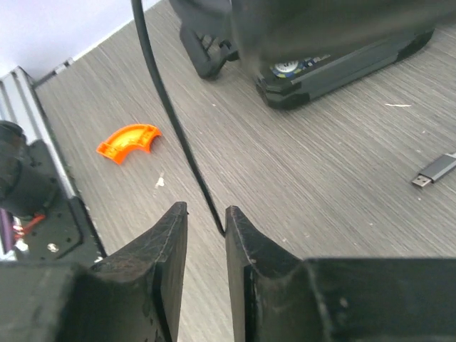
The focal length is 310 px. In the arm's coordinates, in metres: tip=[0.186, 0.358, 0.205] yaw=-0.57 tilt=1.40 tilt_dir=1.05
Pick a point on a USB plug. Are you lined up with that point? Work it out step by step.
USB plug: pixel (448, 162)
Spot straight below the gripper: (256, 282)
Gap right in the picture ~ 0.198 m
Gap up in the picture ~ 0.099 m
Picture right, in the arm's axes = (cos(yaw), sin(yaw)) = (cos(-0.57), sin(-0.57)) = (0.842, -0.540)
Picture up, in the arm's axes = (-sin(yaw), cos(yaw)) = (0.540, 0.842)
Move = gap right * picture right + gap up * picture up = 0.198 * (0.842, -0.540) + 0.099 * (0.540, 0.842) = (0.220, -0.024) m
Target = tip + move = (0.186, 0.358) + (0.220, -0.024) = (0.406, 0.334) m
Distance to move = sqrt(0.220**2 + (-0.024)**2) = 0.221 m
Lined up (within 0.02 m)? 0.221 >= 0.02, so no
